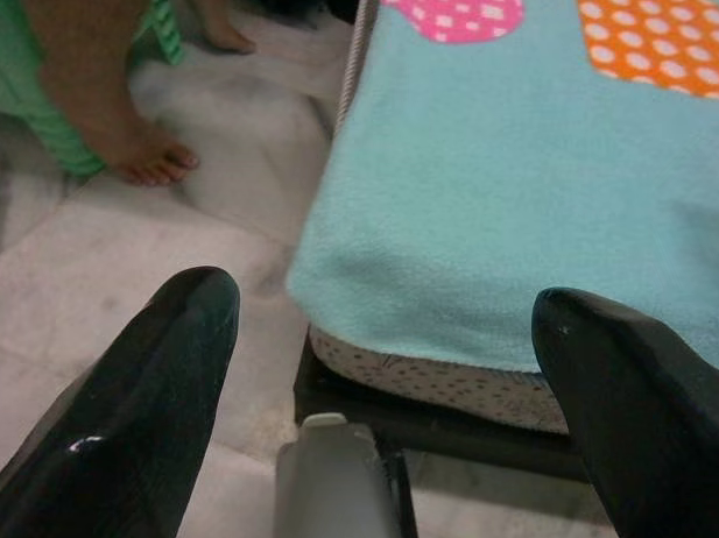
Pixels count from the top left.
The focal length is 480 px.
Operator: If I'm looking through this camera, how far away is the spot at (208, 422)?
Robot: approx. 8.4 cm
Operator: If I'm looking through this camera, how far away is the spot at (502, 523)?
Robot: approx. 58.8 cm
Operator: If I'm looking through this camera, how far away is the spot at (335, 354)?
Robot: approx. 35.8 cm
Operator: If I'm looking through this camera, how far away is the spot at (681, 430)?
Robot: approx. 5.9 cm
